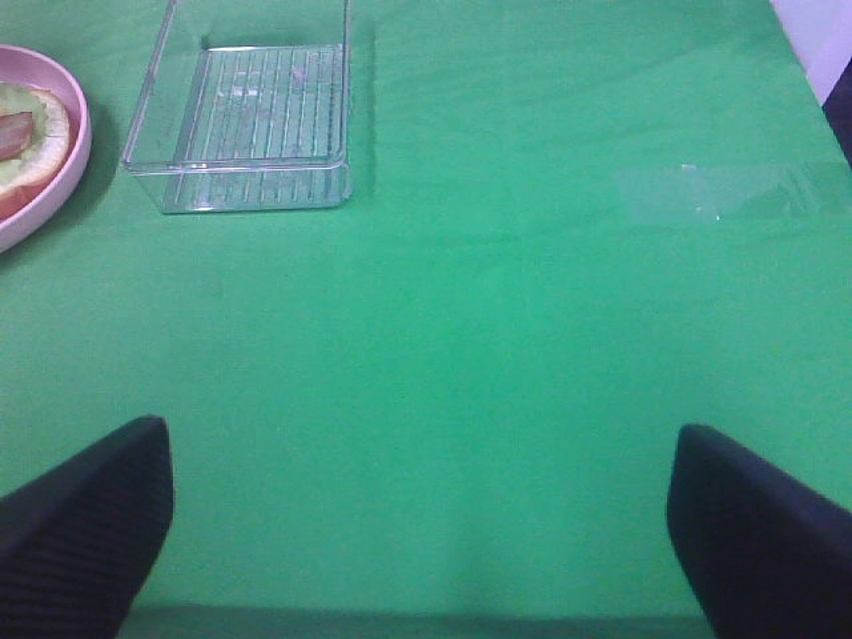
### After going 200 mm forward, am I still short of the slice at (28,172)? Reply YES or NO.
YES

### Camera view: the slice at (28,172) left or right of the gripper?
left

